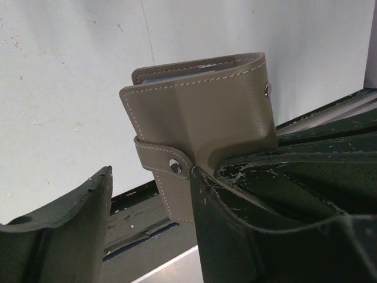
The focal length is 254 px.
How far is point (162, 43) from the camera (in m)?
0.282
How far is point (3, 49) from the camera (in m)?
0.219
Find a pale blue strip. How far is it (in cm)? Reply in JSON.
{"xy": [161, 78], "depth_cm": 13.7}
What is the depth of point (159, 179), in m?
0.163
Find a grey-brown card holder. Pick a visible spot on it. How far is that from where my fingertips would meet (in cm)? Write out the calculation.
Where the fingertips would meet: at (150, 174), depth ≈ 14.9 cm
Grey-brown card holder: at (201, 112), depth ≈ 12.5 cm
Ahead = object depth - fingertip depth = 12.5 - 14.9 = -2.4 cm
Right of the fingertips ≈ 2.6 cm
Down from the fingertips ≈ -3.3 cm
Straight-line distance = √(ahead² + right² + down²) = √((-2.4)² + 2.6² + (-3.3)²) = 4.8 cm
